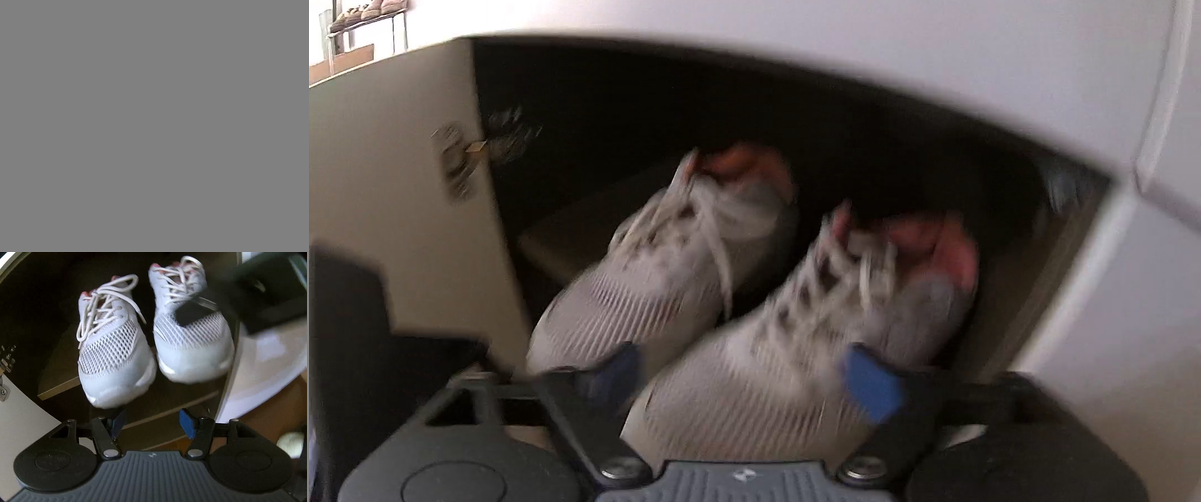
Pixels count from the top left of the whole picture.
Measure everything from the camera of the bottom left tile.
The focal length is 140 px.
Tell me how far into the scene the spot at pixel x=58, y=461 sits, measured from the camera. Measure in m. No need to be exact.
0.05
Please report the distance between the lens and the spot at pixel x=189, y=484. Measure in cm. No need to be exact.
4
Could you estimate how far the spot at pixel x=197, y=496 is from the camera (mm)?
37
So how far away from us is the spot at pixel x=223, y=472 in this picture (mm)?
44
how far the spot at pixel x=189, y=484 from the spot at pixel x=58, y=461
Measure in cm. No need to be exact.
6
